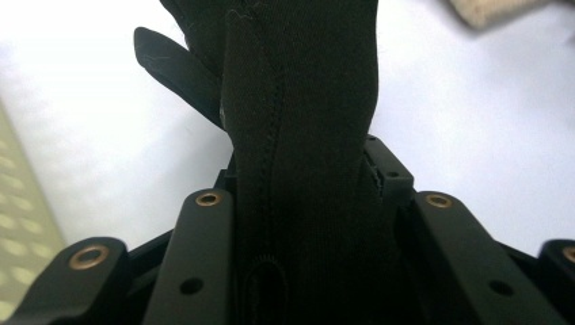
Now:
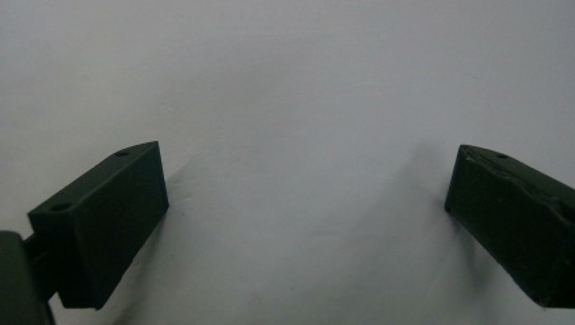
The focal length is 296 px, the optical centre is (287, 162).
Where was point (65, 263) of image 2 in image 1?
on the gripper
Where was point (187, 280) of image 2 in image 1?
out of view
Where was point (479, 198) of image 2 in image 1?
on the gripper
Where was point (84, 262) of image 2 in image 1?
on the gripper
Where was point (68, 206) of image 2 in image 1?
on the gripper
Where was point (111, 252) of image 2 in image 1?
on the gripper
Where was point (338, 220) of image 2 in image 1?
out of view
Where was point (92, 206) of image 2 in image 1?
on the gripper
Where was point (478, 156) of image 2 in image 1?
on the gripper
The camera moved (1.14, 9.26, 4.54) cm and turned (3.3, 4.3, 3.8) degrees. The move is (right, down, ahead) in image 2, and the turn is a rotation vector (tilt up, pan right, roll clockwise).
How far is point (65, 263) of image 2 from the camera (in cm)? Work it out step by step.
Match in image 1: it moves with the camera, so can't triangulate
Depth by eye ≈ 5.7 cm
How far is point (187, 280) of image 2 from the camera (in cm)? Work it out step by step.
Match in image 1: out of view, so can't triangulate
Depth by eye ≈ 8.8 cm
